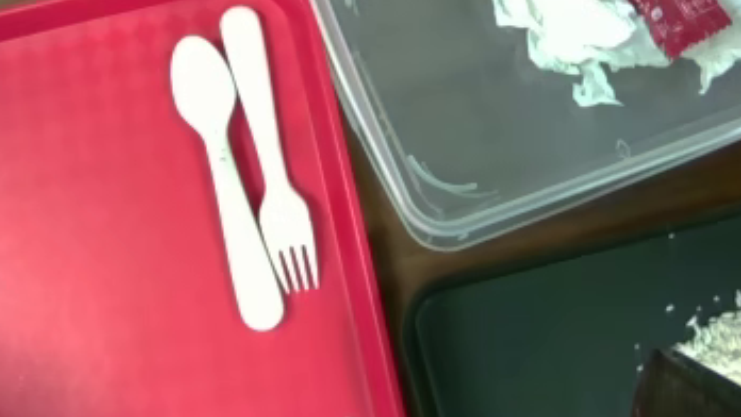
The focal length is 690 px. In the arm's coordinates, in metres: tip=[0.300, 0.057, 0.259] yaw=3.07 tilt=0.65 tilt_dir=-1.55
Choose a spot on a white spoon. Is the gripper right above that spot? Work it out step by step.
White spoon: at (203, 81)
Spot straight below the gripper: (340, 303)
Offset right in the picture ≈ -0.076 m
Offset up in the picture ≈ 0.117 m
Picture right, in the arm's axes = (cos(yaw), sin(yaw)) = (cos(3.07), sin(3.07)) = (-0.997, 0.072)
Picture up, in the arm's axes = (-sin(yaw), cos(yaw)) = (-0.072, -0.997)
Move = offset right · picture right + offset up · picture up = -0.076 · (-0.997, 0.072) + 0.117 · (-0.072, -0.997) = (0.067, -0.122) m
Target = tip + move = (0.300, 0.057) + (0.067, -0.122) = (0.367, -0.065) m
Distance to move = √(0.067² + (-0.122)²) = 0.139 m
Lined up (within 0.02 m)? 0.139 ≥ 0.02, so no
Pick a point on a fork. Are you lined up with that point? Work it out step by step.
Fork: at (288, 226)
Spot straight below the gripper: (340, 303)
Offset right in the picture ≈ -0.028 m
Offset up in the picture ≈ 0.038 m
Picture right, in the arm's axes = (cos(yaw), sin(yaw)) = (cos(3.07), sin(3.07)) = (-0.997, 0.072)
Picture up, in the arm's axes = (-sin(yaw), cos(yaw)) = (-0.072, -0.997)
Move = offset right · picture right + offset up · picture up = -0.028 · (-0.997, 0.072) + 0.038 · (-0.072, -0.997) = (0.025, -0.040) m
Target = tip + move = (0.300, 0.057) + (0.025, -0.040) = (0.325, 0.017) m
Distance to move = √(0.025² + (-0.040)²) = 0.047 m
Lined up (within 0.02 m)? 0.047 ≥ 0.02, so no
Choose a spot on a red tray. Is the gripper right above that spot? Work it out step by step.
Red tray: at (7, 192)
Spot straight below the gripper: (340, 303)
Offset right in the picture ≈ -0.186 m
Offset up in the picture ≈ 0.057 m
Picture right, in the arm's axes = (cos(yaw), sin(yaw)) = (cos(3.07), sin(3.07)) = (-0.997, 0.072)
Picture up, in the arm's axes = (-sin(yaw), cos(yaw)) = (-0.072, -0.997)
Move = offset right · picture right + offset up · picture up = -0.186 · (-0.997, 0.072) + 0.057 · (-0.072, -0.997) = (0.181, -0.070) m
Target = tip + move = (0.300, 0.057) + (0.181, -0.070) = (0.481, -0.013) m
Distance to move = √(0.181² + (-0.070)²) = 0.194 m
Lined up (within 0.02 m)? 0.194 ≥ 0.02, so no
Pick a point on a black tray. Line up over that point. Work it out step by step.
Black tray: at (533, 332)
Spot straight below the gripper: (340, 303)
Offset right in the picture ≈ 0.096 m
Offset up in the picture ≈ -0.014 m
Picture right, in the arm's axes = (cos(yaw), sin(yaw)) = (cos(3.07), sin(3.07)) = (-0.997, 0.072)
Picture up, in the arm's axes = (-sin(yaw), cos(yaw)) = (-0.072, -0.997)
Move = offset right · picture right + offset up · picture up = 0.096 · (-0.997, 0.072) + (-0.014) · (-0.072, -0.997) = (-0.095, 0.021) m
Target = tip + move = (0.300, 0.057) + (-0.095, 0.021) = (0.205, 0.078) m
Distance to move = √((-0.095)² + 0.021²) = 0.097 m
Lined up already (within 0.02 m)? 0.097 ≥ 0.02, so no
